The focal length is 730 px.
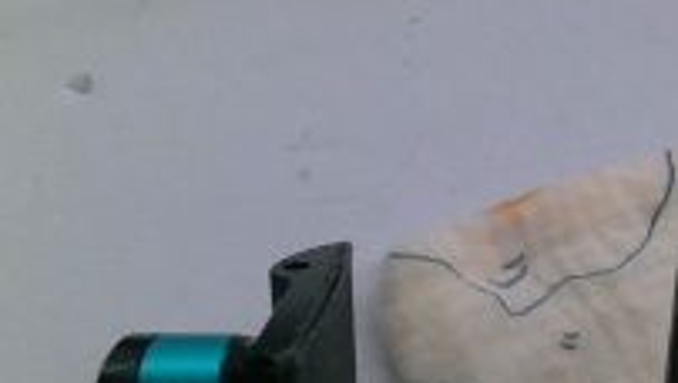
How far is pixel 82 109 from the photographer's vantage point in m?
0.178

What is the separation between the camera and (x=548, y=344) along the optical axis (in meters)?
0.135

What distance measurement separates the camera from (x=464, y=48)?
0.641ft

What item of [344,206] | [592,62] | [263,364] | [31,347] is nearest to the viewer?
[263,364]

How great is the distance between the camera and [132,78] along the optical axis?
0.185m

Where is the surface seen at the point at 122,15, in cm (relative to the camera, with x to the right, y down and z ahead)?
(-5.4, -4.4, 20.2)

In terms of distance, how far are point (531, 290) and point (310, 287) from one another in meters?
0.070

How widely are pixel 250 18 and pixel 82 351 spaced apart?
0.102 metres

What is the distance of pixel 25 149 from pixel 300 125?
0.059 metres

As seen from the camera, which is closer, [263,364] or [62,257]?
[263,364]

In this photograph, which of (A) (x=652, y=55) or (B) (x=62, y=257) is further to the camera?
(A) (x=652, y=55)

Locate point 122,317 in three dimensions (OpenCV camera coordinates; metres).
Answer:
(-0.040, 0.024, 0.141)

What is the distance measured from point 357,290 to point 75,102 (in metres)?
0.083

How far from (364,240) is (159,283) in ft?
0.135

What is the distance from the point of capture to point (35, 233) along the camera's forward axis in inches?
6.09

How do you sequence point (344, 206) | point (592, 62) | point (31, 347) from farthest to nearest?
point (592, 62) > point (344, 206) > point (31, 347)

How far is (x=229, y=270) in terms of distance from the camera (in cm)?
14.8

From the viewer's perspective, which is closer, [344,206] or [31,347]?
[31,347]

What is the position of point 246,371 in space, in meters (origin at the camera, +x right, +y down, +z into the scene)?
(-0.009, 0.017, 0.070)

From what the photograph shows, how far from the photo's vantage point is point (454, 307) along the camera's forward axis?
0.142 metres

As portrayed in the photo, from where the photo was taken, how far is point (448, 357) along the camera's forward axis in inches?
5.28

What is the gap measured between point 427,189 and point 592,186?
38mm

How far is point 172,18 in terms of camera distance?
0.201m
